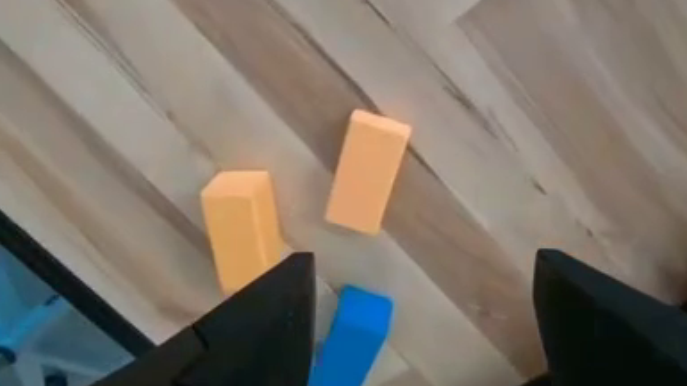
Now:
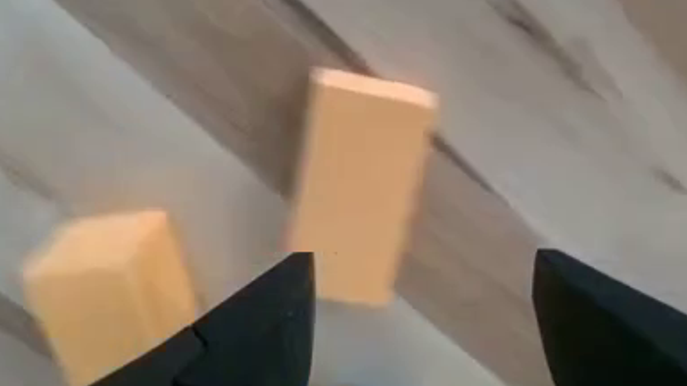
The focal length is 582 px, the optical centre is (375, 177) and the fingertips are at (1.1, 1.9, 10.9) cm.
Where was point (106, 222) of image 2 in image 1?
[238, 174]
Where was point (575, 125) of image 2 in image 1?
[485, 151]
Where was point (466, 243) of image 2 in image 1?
[424, 207]
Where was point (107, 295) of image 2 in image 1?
[239, 209]
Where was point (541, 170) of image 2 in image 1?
[466, 172]
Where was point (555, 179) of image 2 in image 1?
[474, 178]
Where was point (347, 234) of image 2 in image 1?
[358, 193]
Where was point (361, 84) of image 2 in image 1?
[374, 121]
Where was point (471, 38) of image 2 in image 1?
[432, 102]
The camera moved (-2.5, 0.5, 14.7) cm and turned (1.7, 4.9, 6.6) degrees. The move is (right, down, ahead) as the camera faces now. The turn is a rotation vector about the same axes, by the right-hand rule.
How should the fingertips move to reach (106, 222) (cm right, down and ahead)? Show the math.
In image 1: (238, 174)
Lens distortion: small
Without the rotation = (238, 174) rotated by (-1.7, -4.9, -6.6) degrees = (186, 210)
Parallax in x = 186 − 106 = 80 px
Pixels from centre = 186 − 375 = -189 px
Depth = (focal length × move right − pixels from centre × move ahead) / parallax = (582 × (-2.5) − (-189) × 14.7) / 80 = (-1455 − (-2778.3)) / 80 = 1323.3 / 80 = 16.5 cm
Right of the camera = (x − centre x) × depth / focal length = (106 − 375) × 16.5 / 582 = -7.6 cm
Down from the camera = (y − centre y) × depth / focal length = (222 − 177) × 16.5 / 582 = 1.3 cm
Offset = (right, down, depth) − fingertips = (-7.6, 1.3, 16.5) − (1.1, 1.9, 10.9) = (-8.7, -0.6, 5.6) cm
Is that point where the fingertips would close? no
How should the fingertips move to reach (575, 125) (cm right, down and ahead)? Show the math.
In image 1: (485, 151)
Lens distortion: small
Without the rotation = (485, 151) rotated by (-1.7, -4.9, -6.6) degrees = (431, 159)
Parallax in x = 431 − 575 = -144 px
Pixels from centre = 431 − 375 = 56 px
Depth = (focal length × move right − pixels from centre × move ahead) / parallax = (582 × (-2.5) − 56 × 14.7) / (-144) = (-1455 − 823.2) / (-144) = -2278.2 / (-144) = 15.8 cm
Right of the camera = (x − centre x) × depth / focal length = (575 − 375) × 15.8 / 582 = 5.4 cm
Down from the camera = (y − centre y) × depth / focal length = (125 − 177) × 15.8 / 582 = -1.4 cm
Offset = (right, down, depth) − fingertips = (5.4, -1.4, 15.8) − (1.1, 1.9, 10.9) = (4.3, -3.3, 4.9) cm
Is that point where the fingertips would close? no
